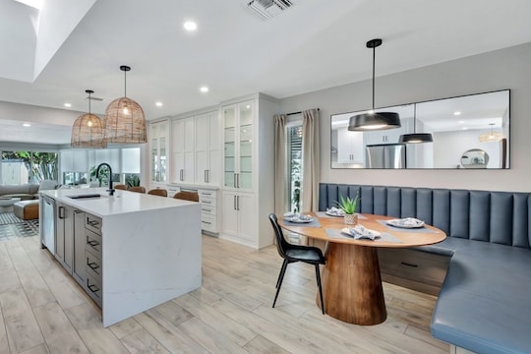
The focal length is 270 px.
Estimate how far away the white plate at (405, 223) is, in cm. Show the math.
Opposite edges: (385, 223), (424, 223)
Physical size ≈ 36.3 cm
Size in the image = 424 - 385 = 39 px
Depth = focal length · physical size / size in the image = 270 · 36.3 / 39 = 251.3 cm
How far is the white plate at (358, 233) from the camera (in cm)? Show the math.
Opposite edges: (344, 227), (378, 239)
Physical size ≈ 27.8 cm
Size in the image = √((378 - 344)² + (239 - 227)²) = 36 px
Depth = focal length · physical size / size in the image = 270 · 27.8 / 36 = 208.5 cm
